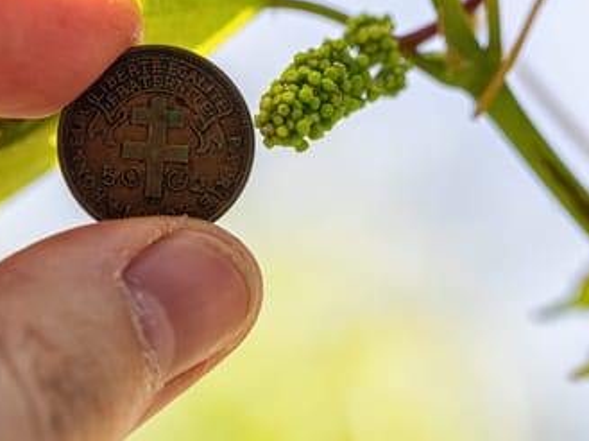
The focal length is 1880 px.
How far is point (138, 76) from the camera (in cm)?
19.4
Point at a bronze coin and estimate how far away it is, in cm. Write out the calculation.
Location: (158, 138)
Endpoints: (59, 153), (251, 122)
Apparent span = √((251 - 59)² + (153 - 122)²) = 194 px
Physical span ≈ 2.0 cm
Distance = focal length × physical span / apparent span = 1880 × 2.0 / 194 = 19.4 cm
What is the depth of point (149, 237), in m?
0.185
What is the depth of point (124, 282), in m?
0.182
